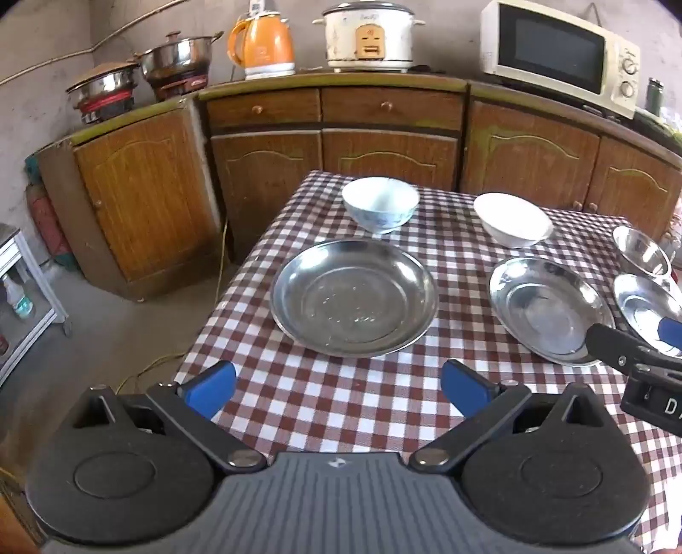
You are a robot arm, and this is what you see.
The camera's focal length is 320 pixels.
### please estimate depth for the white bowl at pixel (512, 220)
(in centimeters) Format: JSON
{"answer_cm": 53.4}

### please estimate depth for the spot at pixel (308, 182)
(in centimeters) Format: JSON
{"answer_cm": 69.7}

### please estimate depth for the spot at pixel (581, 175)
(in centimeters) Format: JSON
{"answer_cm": 63.3}

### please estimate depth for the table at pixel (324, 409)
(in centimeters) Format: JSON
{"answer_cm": 30.9}

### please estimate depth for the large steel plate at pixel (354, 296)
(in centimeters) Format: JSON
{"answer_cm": 42.9}

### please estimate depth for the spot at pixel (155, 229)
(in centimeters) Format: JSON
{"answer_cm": 94.6}

